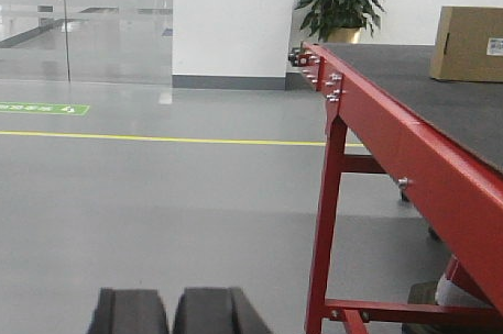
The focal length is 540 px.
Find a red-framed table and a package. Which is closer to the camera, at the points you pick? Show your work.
Red-framed table: at (390, 122), depth ~ 93.3 cm
Package: at (478, 43), depth ~ 115.5 cm
Depths: 93.3 < 115.5
Answer: red-framed table
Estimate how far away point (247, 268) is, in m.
1.86
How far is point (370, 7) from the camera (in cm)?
398.8
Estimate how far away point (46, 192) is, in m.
2.42
